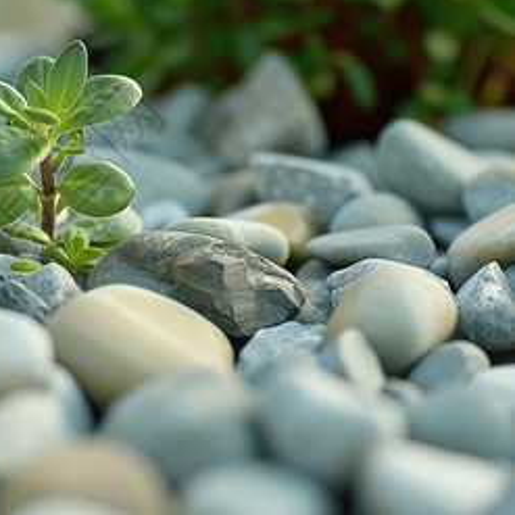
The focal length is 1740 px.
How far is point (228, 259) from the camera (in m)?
0.46
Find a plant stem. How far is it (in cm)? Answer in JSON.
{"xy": [48, 197], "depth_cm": 47.7}
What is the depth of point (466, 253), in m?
0.48
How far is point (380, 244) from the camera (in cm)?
49.5
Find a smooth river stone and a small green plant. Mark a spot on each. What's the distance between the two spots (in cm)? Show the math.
Smooth river stone: pixel (132, 340), depth: about 41.7 cm
Small green plant: pixel (44, 161), depth: about 47.1 cm
Gap in the image plane: about 4.9 cm
Depth gap = 47.1 - 41.7 = 5.4 cm
Distance = sqrt(gap in the image plane^2 + depth gap^2) = sqrt(4.9^2 + 5.4^2) = 7.3 cm
